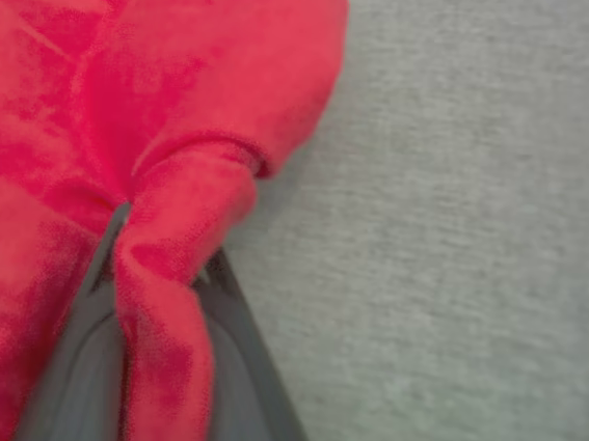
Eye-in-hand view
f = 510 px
Prompt: How far is it from the point at (x=357, y=198) over to the point at (x=410, y=342), in meters?
Response: 0.031 metres

Prompt: How far is it from the point at (x=312, y=178) over to the point at (x=398, y=271), in meters?
Response: 0.026 metres

Prompt: How far is it from the point at (x=518, y=318) over to the point at (x=510, y=24), in meters?
Response: 0.083 metres

Prompt: How far back from the lens is the point at (x=398, y=271), in meters?
Response: 0.106 metres

Prompt: Need depth of the point at (x=518, y=318) from the camera. Report lengths in meters.
Response: 0.103 metres

Prompt: In this picture, how far from the camera is the point at (x=312, y=178), in meters?
Response: 0.116 metres

